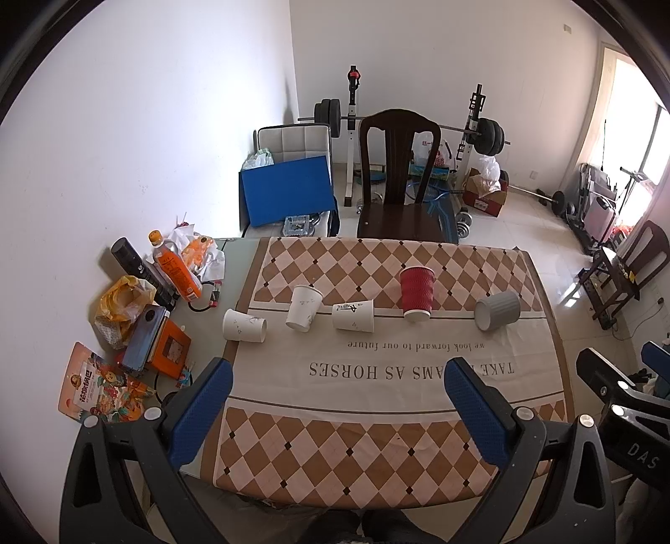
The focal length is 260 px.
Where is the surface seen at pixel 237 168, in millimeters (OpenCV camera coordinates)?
(-477, -555, 1083)

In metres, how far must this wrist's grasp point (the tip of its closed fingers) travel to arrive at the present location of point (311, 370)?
0.433

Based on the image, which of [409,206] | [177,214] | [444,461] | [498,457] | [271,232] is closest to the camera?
[498,457]

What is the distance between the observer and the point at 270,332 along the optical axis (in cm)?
58.9

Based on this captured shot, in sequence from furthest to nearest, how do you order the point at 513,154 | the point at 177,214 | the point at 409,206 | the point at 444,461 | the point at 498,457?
the point at 513,154, the point at 409,206, the point at 177,214, the point at 444,461, the point at 498,457

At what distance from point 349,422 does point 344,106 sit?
2.289 meters

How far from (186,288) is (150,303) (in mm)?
121

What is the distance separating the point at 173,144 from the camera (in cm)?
59.5

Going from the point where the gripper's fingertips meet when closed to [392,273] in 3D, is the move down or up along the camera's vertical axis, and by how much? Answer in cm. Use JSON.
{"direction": "up", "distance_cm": 6.2}

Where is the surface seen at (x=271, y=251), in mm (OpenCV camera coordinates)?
(-195, -96, 745)

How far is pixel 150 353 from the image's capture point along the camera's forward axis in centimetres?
42.2

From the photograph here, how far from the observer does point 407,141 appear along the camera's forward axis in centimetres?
114.1

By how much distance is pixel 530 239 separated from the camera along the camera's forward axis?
1818mm

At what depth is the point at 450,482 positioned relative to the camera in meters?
0.365

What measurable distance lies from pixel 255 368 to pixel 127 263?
1.290ft

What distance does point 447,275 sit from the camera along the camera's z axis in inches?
26.61

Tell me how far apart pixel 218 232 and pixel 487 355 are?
1052 mm

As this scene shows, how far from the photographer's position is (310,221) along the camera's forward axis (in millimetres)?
1254

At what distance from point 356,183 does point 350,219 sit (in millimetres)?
535

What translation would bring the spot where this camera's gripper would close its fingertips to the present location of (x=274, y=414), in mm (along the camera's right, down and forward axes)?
(-128, 234, 343)

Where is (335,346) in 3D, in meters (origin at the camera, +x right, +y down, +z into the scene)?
(-0.003, 0.140, 0.565)

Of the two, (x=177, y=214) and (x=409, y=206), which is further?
(x=409, y=206)

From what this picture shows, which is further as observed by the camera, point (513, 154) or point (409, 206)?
point (513, 154)

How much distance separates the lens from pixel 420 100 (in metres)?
1.735

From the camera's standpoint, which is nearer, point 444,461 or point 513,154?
point 444,461

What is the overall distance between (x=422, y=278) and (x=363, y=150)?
90.6cm

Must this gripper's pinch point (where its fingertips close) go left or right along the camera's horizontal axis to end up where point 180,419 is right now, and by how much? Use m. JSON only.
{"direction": "left", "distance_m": 0.054}
